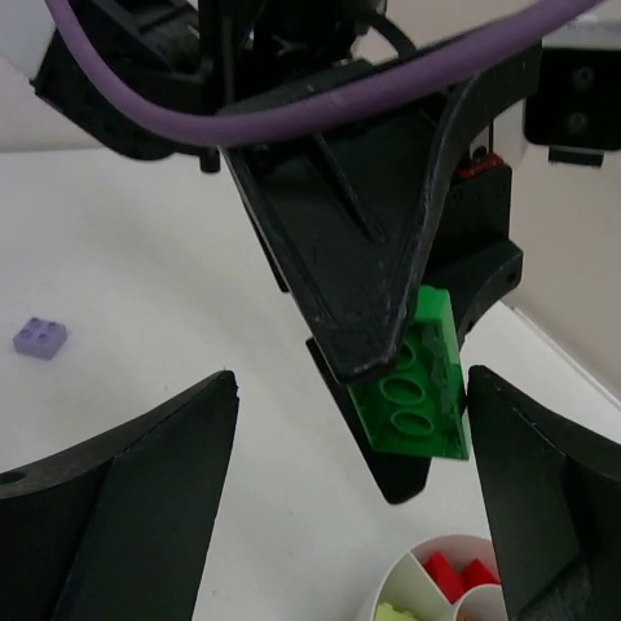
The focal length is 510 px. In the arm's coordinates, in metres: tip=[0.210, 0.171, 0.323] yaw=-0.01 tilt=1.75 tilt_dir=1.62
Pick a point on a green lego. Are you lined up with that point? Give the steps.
Green lego: at (412, 408)
Going straight down, the gripper lands at: (352, 380)
Gap right in the image ~ 0.017 m
Gap up in the image ~ -0.008 m
Image right, in the arm's axes = (cos(yaw), sin(yaw)) = (cos(-0.01), sin(-0.01)) = (1.000, -0.010)
Image up, in the arm's axes = (-sin(yaw), cos(yaw)) = (0.010, 1.000)
Move = gap right * image right + gap up * image up = 0.017 * (1.000, -0.010) + (-0.008) * (0.010, 1.000) = (0.017, -0.008) m
Target = tip + move = (0.210, 0.171) + (0.017, -0.008) = (0.227, 0.163) m
Length of the move = sqrt(0.017**2 + (-0.008)**2) = 0.019 m
Lined up (within 0.02 m)? 0.019 < 0.02, so yes
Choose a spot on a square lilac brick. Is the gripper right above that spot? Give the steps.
Square lilac brick: at (40, 339)
Going straight down, the gripper lands at: (352, 380)
Gap right in the image ~ -0.225 m
Gap up in the image ~ 0.244 m
Image right, in the arm's axes = (cos(yaw), sin(yaw)) = (cos(-0.01), sin(-0.01)) = (1.000, -0.010)
Image up, in the arm's axes = (-sin(yaw), cos(yaw)) = (0.010, 1.000)
Move = gap right * image right + gap up * image up = -0.225 * (1.000, -0.010) + 0.244 * (0.010, 1.000) = (-0.223, 0.246) m
Target = tip + move = (0.210, 0.171) + (-0.223, 0.246) = (-0.013, 0.417) m
Length of the move = sqrt((-0.223)**2 + 0.246**2) = 0.332 m
Lined up (within 0.02 m)? 0.332 >= 0.02, so no
